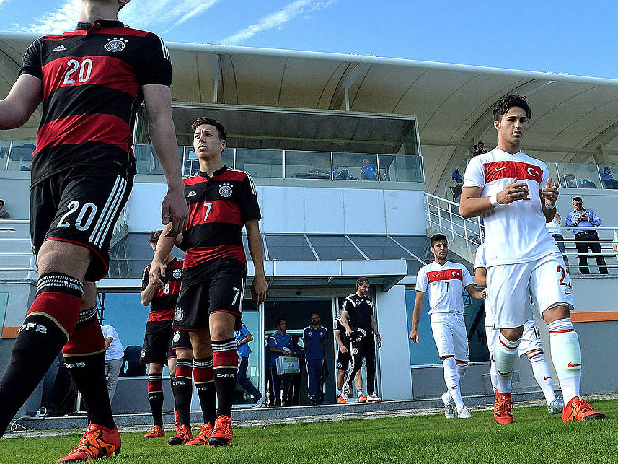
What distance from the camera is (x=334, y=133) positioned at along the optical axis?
19.5 metres

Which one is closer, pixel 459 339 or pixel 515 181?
pixel 515 181

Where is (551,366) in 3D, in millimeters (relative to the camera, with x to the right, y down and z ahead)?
(4584, 2552, 10846)

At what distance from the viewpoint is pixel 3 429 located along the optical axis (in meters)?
1.71

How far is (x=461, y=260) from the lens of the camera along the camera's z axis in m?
13.7

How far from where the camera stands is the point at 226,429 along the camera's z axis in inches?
137

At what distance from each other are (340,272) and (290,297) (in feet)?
7.70

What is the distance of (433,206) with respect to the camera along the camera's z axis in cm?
1648

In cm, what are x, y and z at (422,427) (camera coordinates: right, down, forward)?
(87, 150, 439)

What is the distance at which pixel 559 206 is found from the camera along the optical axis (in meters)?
17.5

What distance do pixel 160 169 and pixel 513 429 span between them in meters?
13.8

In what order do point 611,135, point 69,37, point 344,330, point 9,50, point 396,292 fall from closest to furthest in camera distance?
point 69,37, point 344,330, point 396,292, point 9,50, point 611,135

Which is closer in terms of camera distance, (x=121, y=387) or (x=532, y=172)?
(x=532, y=172)

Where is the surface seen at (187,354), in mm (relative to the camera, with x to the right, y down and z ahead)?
(-983, 986, 4541)

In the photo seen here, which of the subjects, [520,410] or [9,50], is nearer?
[520,410]

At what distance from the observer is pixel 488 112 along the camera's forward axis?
20621 millimetres

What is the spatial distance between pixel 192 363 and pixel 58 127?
257cm

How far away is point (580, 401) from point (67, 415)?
8.56 meters

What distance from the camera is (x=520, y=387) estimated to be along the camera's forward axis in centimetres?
1113

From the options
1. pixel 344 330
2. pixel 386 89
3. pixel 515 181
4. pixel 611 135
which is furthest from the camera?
pixel 611 135

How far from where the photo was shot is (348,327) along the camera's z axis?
372 inches

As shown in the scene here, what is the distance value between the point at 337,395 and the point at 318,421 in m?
4.91

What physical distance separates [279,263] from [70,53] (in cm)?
897
